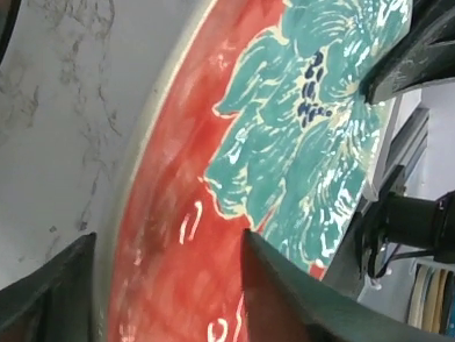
The approach-axis offset between the TCP and the plate near (257, 134) is 4.8 cm.
In this image, the plate near (257, 134) sits on the gripper's right.
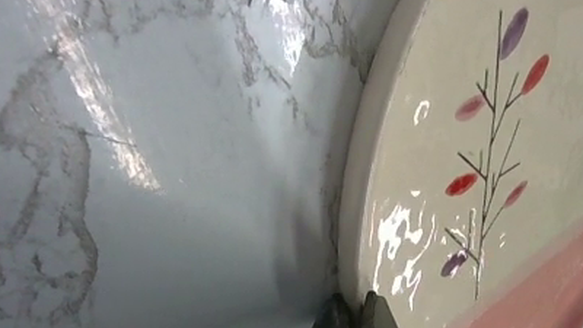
The approach-axis offset between the TCP and the cream-and-pink plate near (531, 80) is 6.3 cm.
In this image, the cream-and-pink plate sits on the gripper's right.
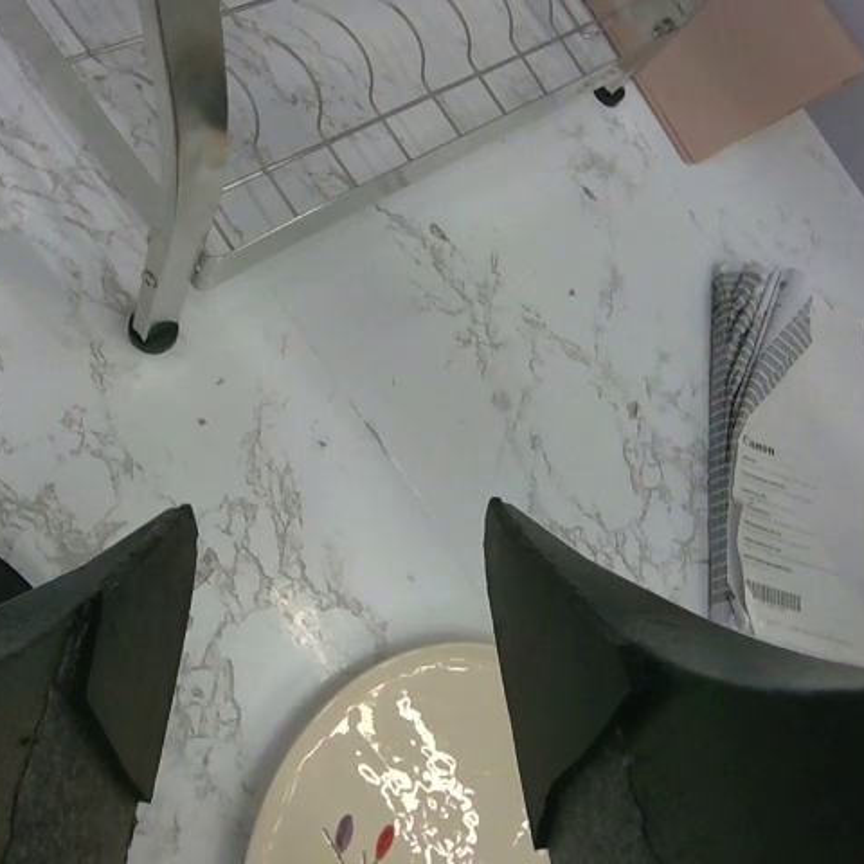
In this image, the plate near (400, 774) sits on the gripper's right.
